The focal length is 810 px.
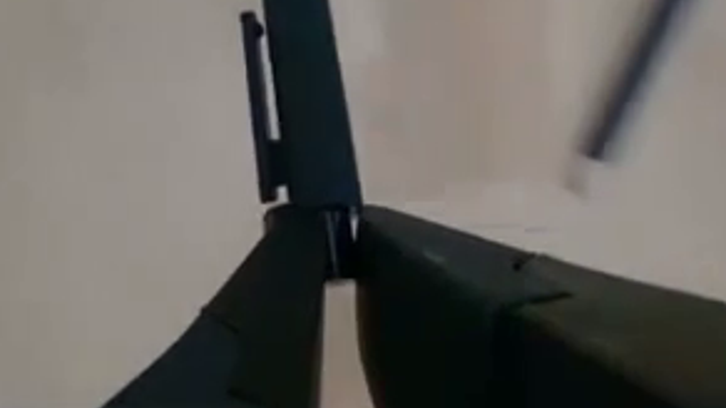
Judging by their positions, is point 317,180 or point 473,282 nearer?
point 473,282

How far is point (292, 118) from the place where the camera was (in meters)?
0.098

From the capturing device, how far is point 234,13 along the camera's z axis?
0.223 meters

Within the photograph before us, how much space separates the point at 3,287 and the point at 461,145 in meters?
0.147

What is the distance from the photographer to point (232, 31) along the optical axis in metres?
0.225

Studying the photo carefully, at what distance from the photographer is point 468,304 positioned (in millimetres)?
70

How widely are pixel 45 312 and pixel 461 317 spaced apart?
20.2 cm

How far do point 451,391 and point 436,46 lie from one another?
0.186 m

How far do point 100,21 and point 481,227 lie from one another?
0.443 feet

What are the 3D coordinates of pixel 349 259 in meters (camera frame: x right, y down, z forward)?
(-0.002, 0.006, 0.093)

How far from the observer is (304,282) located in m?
0.082

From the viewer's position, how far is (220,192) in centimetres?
24.2

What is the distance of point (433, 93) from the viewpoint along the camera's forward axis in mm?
247

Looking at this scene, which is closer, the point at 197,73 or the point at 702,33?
the point at 197,73

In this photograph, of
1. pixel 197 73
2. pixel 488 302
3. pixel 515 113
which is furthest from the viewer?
pixel 515 113

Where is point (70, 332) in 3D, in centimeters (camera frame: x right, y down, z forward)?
(-9.2, 4.0, 24.8)

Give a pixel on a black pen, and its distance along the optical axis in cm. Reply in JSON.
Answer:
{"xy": [287, 13], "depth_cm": 9.9}

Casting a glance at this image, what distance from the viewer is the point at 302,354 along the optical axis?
6.8cm
